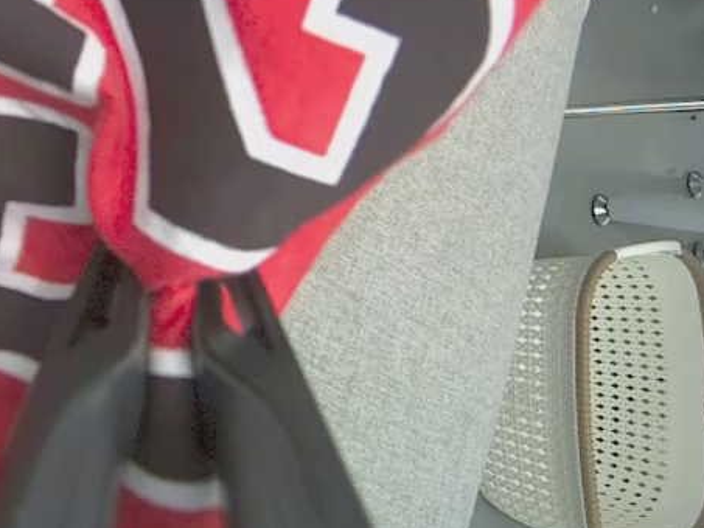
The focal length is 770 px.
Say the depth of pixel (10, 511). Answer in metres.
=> 0.059 metres
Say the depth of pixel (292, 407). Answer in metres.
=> 0.074 metres
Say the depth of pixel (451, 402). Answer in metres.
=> 0.297 metres
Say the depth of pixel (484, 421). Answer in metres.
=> 0.314 metres
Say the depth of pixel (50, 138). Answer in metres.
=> 0.090 metres
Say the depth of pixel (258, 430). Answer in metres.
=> 0.071 metres
